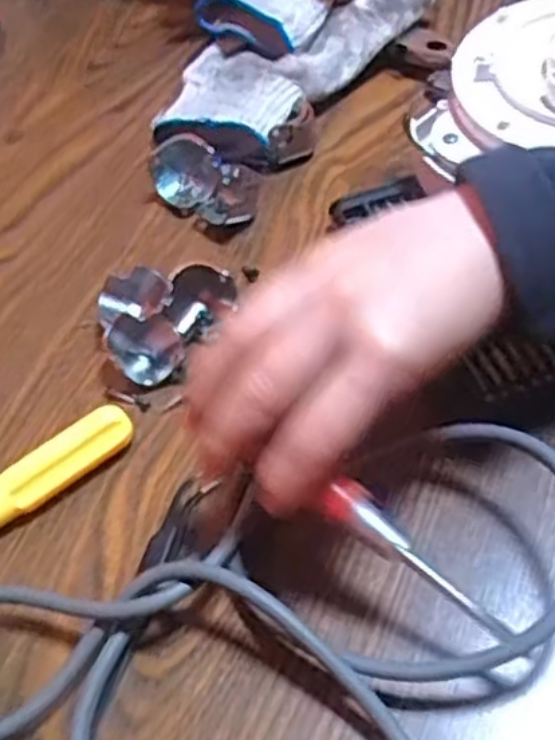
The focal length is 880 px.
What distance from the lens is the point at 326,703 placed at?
31.6 cm

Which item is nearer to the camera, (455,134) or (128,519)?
(128,519)

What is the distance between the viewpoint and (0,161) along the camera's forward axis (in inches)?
20.71

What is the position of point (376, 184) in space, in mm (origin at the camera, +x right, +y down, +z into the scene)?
(54, -101, 481)

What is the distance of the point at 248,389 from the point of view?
11.56 inches

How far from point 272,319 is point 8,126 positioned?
333 millimetres

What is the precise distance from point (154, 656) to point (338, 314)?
0.153m

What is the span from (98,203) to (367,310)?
0.263m

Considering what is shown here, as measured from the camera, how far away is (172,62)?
574 millimetres

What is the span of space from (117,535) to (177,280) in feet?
0.432

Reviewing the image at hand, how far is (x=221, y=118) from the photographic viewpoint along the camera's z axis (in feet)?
1.612

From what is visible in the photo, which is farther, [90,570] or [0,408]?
[0,408]

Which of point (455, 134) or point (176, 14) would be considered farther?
point (176, 14)

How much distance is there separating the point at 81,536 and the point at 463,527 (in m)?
0.158

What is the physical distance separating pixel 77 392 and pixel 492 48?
26.8 cm

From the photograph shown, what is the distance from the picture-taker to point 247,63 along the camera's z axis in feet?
1.766

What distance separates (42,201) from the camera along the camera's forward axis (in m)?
0.506

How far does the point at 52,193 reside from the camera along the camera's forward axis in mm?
511

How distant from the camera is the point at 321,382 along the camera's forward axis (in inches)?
11.27

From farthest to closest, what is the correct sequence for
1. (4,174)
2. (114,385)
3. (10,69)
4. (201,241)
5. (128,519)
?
(10,69)
(4,174)
(201,241)
(114,385)
(128,519)

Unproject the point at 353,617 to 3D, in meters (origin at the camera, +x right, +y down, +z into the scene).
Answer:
(0.029, 0.095, 0.336)

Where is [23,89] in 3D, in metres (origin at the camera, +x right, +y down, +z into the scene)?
(-0.160, -0.178, 0.574)

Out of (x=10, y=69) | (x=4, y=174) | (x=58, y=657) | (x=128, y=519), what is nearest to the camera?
(x=58, y=657)
